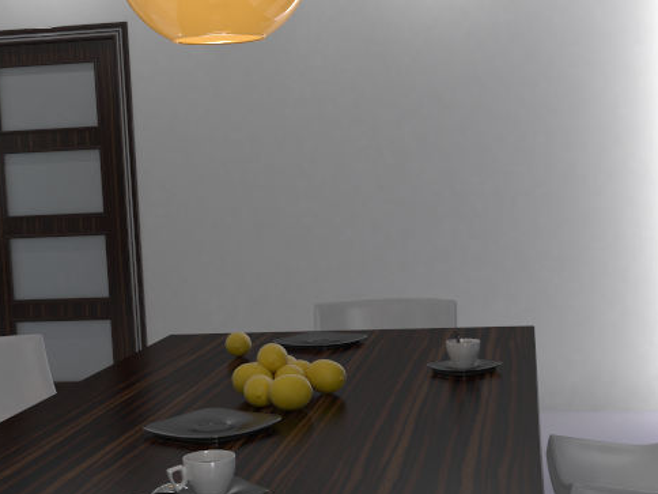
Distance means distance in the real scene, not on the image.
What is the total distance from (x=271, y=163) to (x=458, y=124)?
0.97 m

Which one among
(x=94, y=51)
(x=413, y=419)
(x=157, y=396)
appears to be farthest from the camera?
(x=94, y=51)

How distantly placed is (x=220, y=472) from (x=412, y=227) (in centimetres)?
431

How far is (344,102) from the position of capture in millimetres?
6066

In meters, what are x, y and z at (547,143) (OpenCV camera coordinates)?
(1.07, -0.50, 5.92)

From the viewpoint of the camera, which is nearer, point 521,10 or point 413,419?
point 413,419

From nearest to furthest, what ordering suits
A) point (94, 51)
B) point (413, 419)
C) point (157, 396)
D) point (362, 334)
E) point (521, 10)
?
point (413, 419) → point (157, 396) → point (362, 334) → point (521, 10) → point (94, 51)

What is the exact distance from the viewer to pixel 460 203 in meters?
6.01

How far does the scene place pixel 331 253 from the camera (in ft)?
20.1

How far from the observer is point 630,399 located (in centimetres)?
595

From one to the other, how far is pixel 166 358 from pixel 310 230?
2903 mm

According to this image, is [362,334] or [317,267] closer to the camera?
[362,334]

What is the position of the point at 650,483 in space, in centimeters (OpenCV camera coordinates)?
(80, 59, 301)

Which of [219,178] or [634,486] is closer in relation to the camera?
[634,486]

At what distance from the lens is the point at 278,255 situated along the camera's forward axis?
618 centimetres

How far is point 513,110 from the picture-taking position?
594 centimetres

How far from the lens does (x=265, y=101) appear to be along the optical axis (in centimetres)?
613

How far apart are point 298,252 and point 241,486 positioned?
4.29 m

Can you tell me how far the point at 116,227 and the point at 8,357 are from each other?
265 centimetres

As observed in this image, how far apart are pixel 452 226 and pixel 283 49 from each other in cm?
123

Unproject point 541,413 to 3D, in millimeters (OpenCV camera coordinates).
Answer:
(1062, 829, 6007)

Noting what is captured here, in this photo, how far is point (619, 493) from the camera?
281 cm

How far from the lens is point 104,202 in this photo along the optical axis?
632 centimetres
